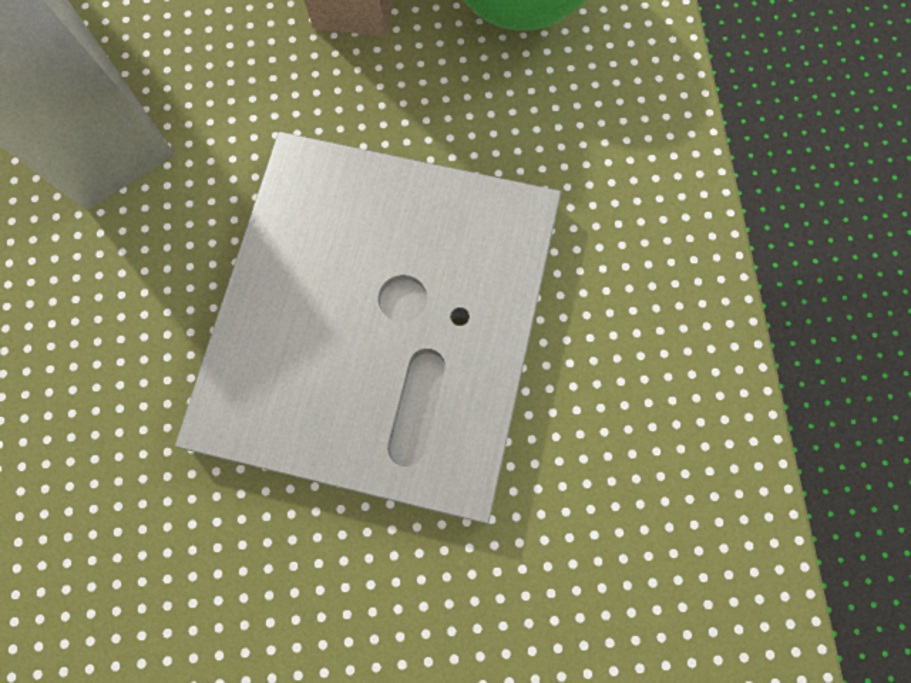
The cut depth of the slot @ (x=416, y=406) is 0.9 cm.
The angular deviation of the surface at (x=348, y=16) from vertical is 0 degrees.
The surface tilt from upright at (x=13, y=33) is 0 degrees.
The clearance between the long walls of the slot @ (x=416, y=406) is 1.3 cm.
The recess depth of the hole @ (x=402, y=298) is 0.6 cm.
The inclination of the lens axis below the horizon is 77 degrees.
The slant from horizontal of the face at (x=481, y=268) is 0 degrees.
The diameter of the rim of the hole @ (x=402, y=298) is 1.8 cm.
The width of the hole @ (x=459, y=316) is 0.7 cm.
